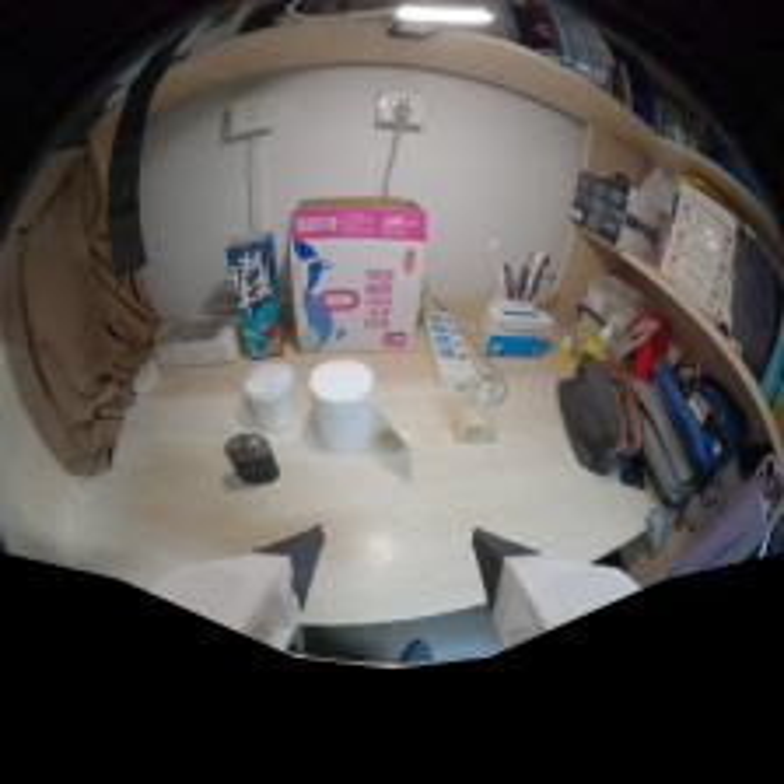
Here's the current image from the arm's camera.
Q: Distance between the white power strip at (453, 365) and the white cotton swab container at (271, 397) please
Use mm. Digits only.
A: 311
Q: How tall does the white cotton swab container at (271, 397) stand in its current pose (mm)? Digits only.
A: 78
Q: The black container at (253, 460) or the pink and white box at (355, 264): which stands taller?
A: pink and white box
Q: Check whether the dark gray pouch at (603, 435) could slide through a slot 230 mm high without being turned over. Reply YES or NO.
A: YES
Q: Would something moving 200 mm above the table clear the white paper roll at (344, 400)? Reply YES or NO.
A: YES
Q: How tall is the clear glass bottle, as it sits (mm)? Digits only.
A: 105
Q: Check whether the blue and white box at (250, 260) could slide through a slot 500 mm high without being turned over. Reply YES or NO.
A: YES
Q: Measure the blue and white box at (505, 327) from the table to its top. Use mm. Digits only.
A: 102
